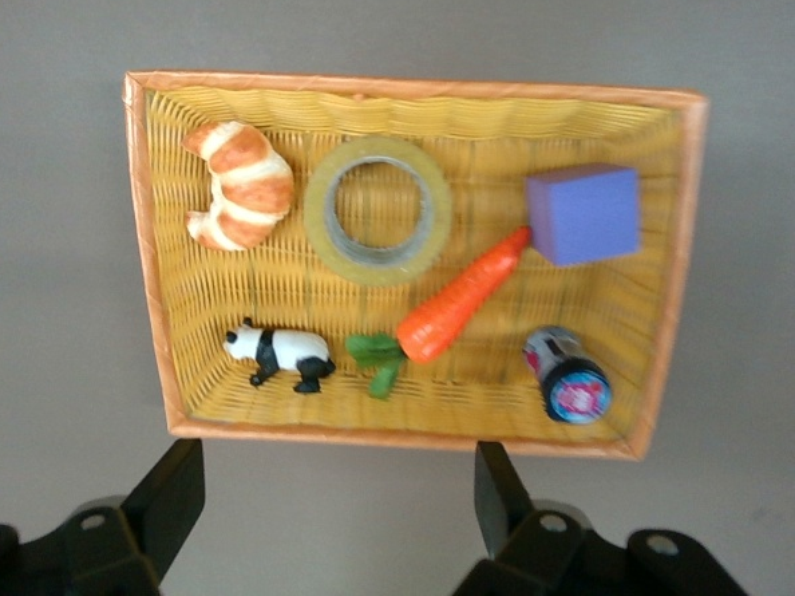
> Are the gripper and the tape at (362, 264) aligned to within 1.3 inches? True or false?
False.
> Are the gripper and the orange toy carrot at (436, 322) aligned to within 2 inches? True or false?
False.
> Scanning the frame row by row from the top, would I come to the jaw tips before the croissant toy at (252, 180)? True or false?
False.
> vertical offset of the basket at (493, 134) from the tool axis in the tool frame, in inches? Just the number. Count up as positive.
6.1
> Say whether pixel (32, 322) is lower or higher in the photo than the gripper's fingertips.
Higher.
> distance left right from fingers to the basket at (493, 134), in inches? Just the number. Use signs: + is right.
4.1
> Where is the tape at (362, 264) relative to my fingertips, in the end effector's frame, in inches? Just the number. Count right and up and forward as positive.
[0.1, 2.1, 9.2]
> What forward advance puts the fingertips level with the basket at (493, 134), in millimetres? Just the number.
252
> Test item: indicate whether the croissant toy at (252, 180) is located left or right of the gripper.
left
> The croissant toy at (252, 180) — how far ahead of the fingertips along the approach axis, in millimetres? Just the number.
224
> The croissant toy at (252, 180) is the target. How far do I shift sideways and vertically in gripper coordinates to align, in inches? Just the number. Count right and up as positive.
[-3.0, 4.6]
